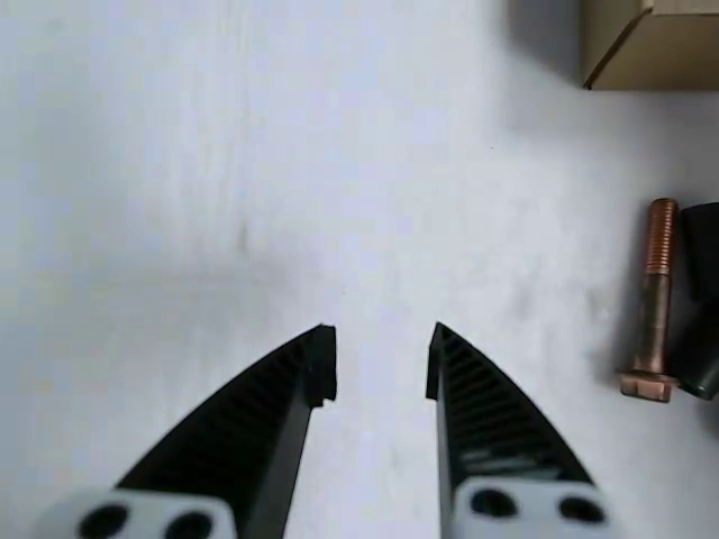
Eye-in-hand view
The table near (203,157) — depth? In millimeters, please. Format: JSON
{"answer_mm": 219}

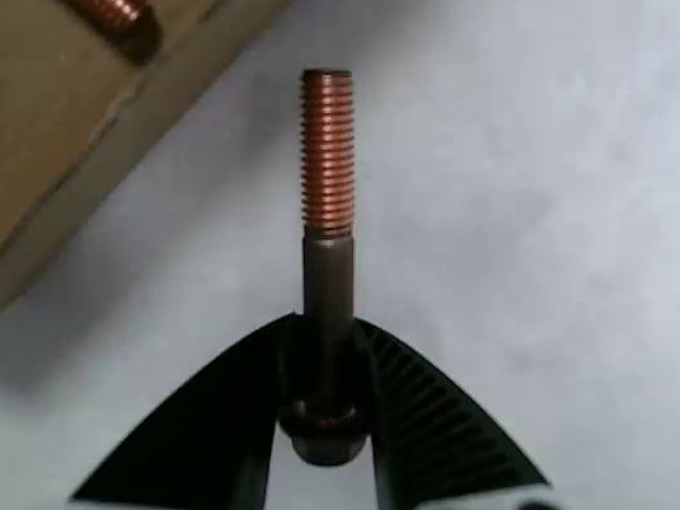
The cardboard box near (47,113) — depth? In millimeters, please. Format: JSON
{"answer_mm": 130}

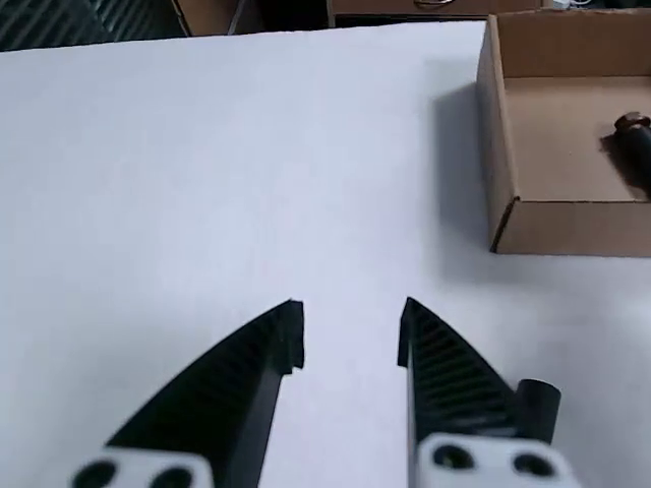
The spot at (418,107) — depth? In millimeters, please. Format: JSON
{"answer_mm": 335}

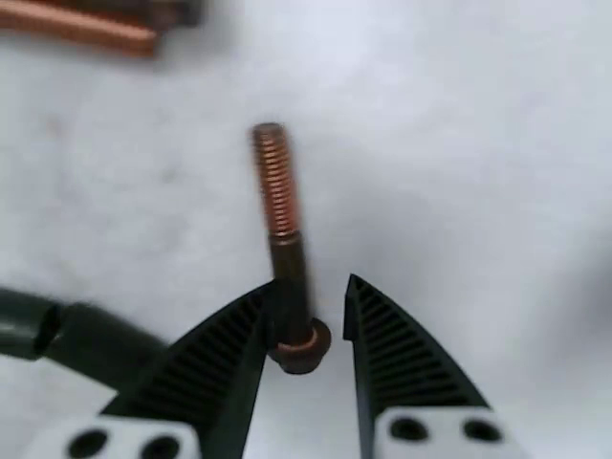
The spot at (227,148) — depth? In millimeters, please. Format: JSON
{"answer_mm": 105}

